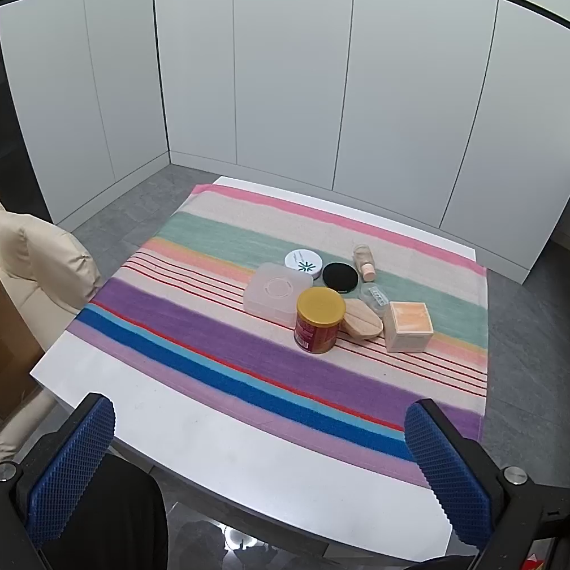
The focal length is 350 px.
Shooting from very close at one fixed distance, which of the yellow lid or the striped cloth at (169, 313) would need more photos stitched together to cover all of it?
A. the yellow lid
B. the striped cloth
Answer: B
Left or right: which direction should I push the striped cloth at (169, 313) to close its gap with the photo's centre line?
A. right
B. left
Answer: A
If an opening were sized for the yellow lid but the striped cloth at (169, 313) needed to pass through, would it be too wide or too narrow?
A. too narrow
B. too wide
Answer: A
